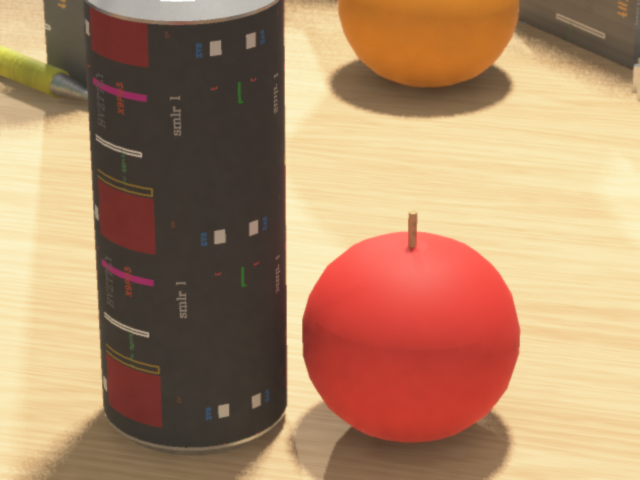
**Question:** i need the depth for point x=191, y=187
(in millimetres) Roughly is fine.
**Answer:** 568

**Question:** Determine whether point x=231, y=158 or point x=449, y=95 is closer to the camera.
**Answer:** point x=231, y=158

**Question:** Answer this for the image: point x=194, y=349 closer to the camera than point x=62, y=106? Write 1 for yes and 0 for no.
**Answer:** 1

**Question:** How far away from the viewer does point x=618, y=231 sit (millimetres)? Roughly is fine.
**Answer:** 741

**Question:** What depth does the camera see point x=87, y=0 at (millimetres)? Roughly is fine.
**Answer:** 563

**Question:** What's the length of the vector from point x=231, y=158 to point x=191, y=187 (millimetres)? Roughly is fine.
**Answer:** 13

